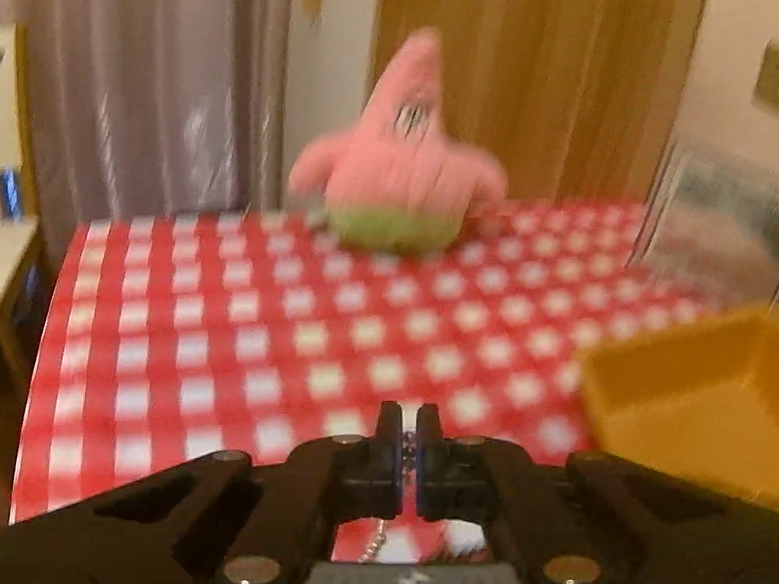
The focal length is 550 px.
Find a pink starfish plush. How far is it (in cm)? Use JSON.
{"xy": [397, 182], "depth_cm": 54.7}
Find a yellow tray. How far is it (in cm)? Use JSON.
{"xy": [722, 404], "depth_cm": 43.1}
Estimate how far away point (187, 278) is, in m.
0.525
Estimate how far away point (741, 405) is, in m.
0.426
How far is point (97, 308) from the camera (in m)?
0.458
